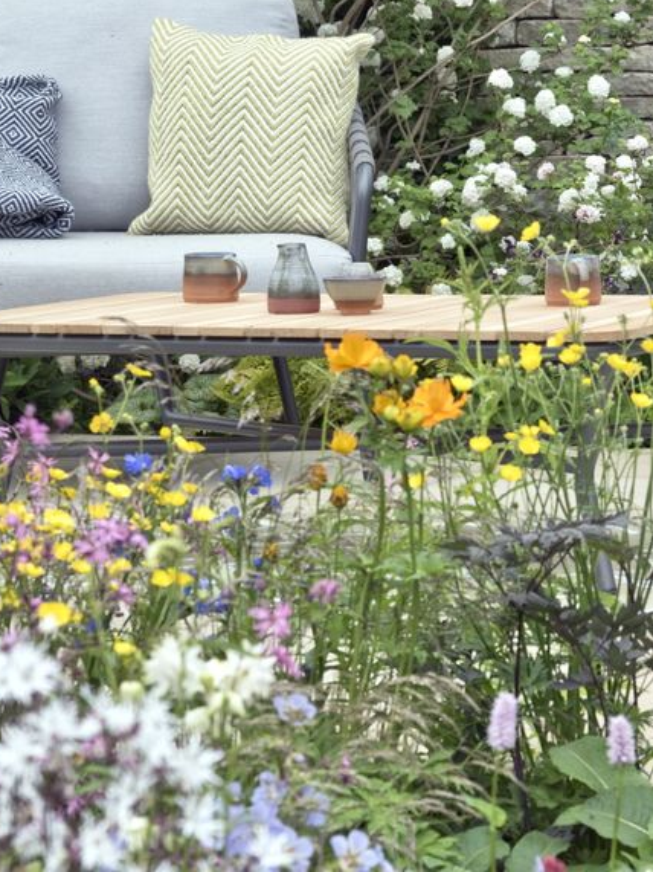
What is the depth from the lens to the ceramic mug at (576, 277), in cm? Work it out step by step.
Edges: (544, 280), (602, 280)
Physical size across the view ≈ 9.9 cm
Apparent size = 602 - 544 = 58 px
Focal length ≈ 1990 px
Distance from the camera = focal length · physical size / apparent size = 1990 · 9.9 / 58 = 339.7 cm
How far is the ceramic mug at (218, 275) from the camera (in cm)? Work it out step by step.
Edges: (182, 277), (247, 277)
Physical size across the view ≈ 11.5 cm
Apparent size = 247 - 182 = 65 px
Distance from the camera = focal length · physical size / apparent size = 1990 · 11.5 / 65 = 352.1 cm
